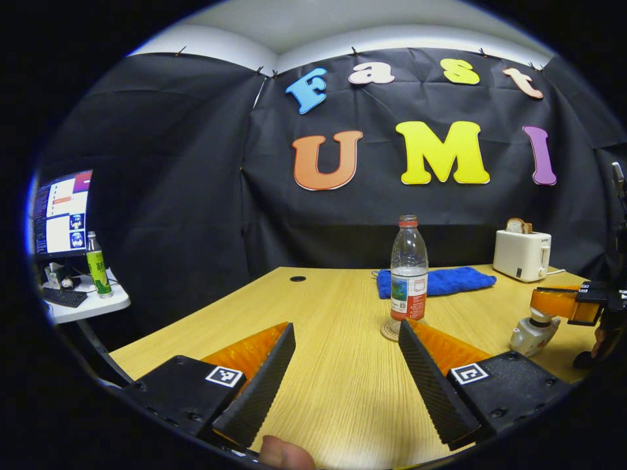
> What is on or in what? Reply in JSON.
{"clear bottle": "on the wooden table", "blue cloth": "on the wooden table", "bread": "in the toaster", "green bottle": "on the white table"}
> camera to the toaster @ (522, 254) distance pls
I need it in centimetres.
36.1 centimeters
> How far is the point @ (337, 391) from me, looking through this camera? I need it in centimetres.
17.4 centimeters
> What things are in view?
There is a wooden table with a clear bottle, a blue cloth and a white toaster, plus colourful letters on a black curtain, a screen and a green bottle to the left.
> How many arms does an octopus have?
An octopus has eight arms.
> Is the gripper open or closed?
It's open.
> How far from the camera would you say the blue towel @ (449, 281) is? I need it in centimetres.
44.8 centimeters
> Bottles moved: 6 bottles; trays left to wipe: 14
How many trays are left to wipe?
14 trays
